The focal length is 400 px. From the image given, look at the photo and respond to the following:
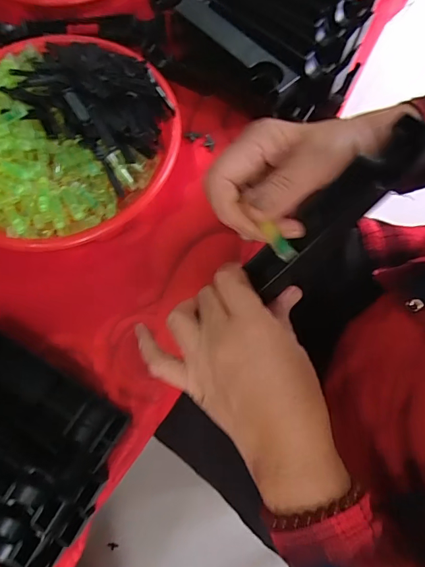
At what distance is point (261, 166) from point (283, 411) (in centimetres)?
15.6

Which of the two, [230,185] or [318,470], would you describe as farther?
[230,185]

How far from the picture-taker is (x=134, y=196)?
1.300 ft

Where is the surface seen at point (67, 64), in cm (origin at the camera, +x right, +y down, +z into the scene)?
(-14.6, -21.8, 39.5)

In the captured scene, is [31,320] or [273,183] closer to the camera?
[273,183]

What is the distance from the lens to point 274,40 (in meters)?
0.41

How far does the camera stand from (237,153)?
262 millimetres

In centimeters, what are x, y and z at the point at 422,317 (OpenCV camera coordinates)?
(17.1, 2.9, 34.5)

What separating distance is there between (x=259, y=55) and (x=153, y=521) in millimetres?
788

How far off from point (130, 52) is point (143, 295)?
0.897ft

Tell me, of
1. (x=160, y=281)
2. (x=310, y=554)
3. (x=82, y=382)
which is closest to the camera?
(x=310, y=554)

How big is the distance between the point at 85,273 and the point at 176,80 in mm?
247

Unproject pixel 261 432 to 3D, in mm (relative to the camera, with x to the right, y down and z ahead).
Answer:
(29, 92, 248)

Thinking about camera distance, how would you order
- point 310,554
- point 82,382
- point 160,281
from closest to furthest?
point 310,554, point 82,382, point 160,281

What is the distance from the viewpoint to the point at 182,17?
0.43 meters

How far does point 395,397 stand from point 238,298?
0.17 meters

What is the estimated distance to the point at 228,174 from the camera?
0.26m

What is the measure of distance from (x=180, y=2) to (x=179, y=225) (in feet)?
0.80

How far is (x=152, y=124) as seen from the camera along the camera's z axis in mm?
408

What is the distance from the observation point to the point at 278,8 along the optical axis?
43.2cm

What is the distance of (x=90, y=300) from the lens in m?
0.37

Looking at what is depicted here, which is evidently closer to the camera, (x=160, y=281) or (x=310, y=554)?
(x=310, y=554)

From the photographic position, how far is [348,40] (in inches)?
16.47
